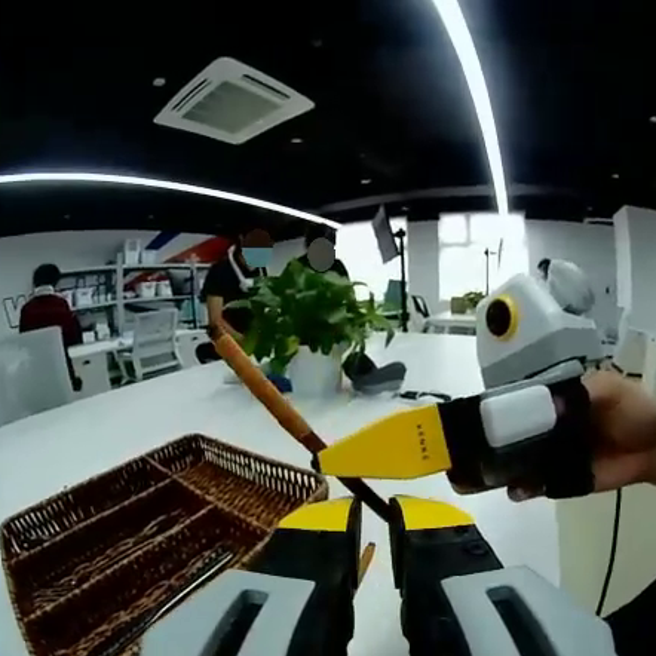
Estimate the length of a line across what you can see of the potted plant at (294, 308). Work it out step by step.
True span ≈ 25.8 cm
Edge pixels: (267, 278), (341, 359)
Span in pixels = sqrt((341 - 267)^2 + (359 - 278)^2) = 110 px
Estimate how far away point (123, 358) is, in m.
2.250
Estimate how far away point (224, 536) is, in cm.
26.1
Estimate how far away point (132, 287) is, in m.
3.307
